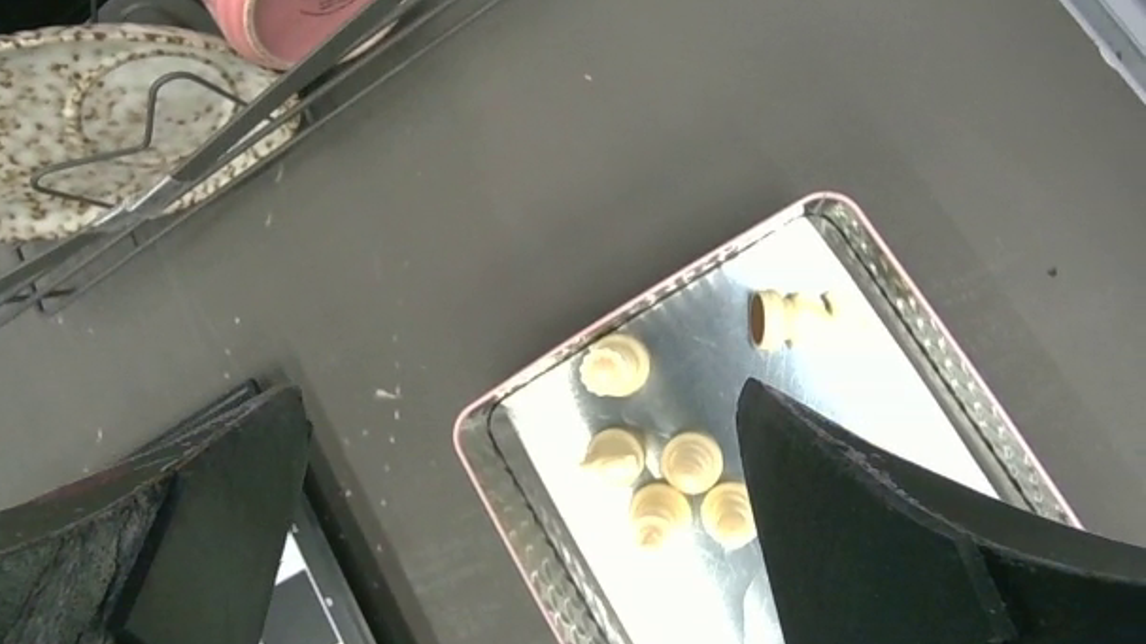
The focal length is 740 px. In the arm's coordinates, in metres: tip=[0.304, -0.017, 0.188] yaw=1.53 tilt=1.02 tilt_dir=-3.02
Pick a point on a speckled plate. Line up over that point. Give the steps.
Speckled plate: pixel (51, 121)
Spot straight below the gripper: (617, 393)
Error right in the image ~ -0.221 m
Error up in the image ~ 0.107 m
Image right, in the arm's axes = (cos(yaw), sin(yaw)) = (cos(1.53), sin(1.53)) = (0.041, 0.999)
Image up, in the arm's axes = (-sin(yaw), cos(yaw)) = (-0.999, 0.041)
Move = error right * image right + error up * image up = -0.221 * (0.041, 0.999) + 0.107 * (-0.999, 0.041) = (-0.116, -0.216) m
Goal = tip + move = (0.304, -0.017) + (-0.116, -0.216) = (0.188, -0.233) m
Distance to move = sqrt((-0.116)**2 + (-0.216)**2) = 0.245 m
Lined up before the move (within 0.02 m)? 0.245 >= 0.02, so no
